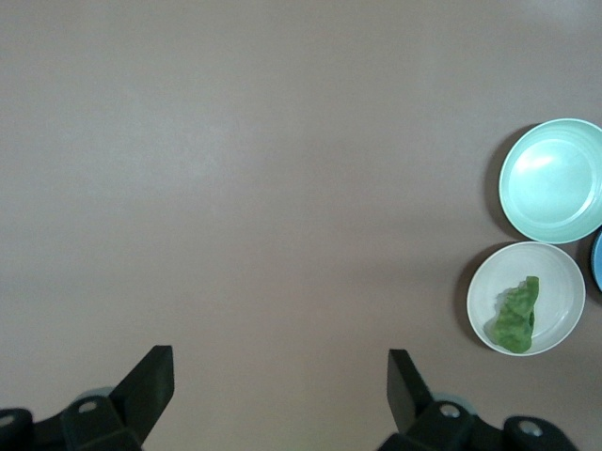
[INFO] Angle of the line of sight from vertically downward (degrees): 7°
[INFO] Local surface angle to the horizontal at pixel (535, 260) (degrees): 14°
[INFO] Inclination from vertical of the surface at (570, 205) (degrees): 88°
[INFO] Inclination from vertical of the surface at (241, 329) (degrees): 90°
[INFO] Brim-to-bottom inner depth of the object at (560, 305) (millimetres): 16 mm
